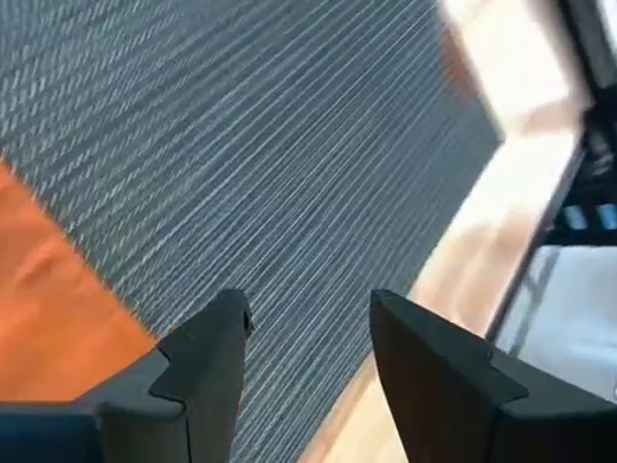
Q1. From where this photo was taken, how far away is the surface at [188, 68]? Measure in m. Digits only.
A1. 0.244

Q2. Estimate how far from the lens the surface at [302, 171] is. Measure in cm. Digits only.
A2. 29.6

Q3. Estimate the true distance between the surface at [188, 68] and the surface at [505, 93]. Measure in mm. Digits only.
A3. 347

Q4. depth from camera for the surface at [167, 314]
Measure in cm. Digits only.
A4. 23.3

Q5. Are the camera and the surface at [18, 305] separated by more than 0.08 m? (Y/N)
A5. Y

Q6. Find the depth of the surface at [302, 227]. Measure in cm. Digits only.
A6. 29.5

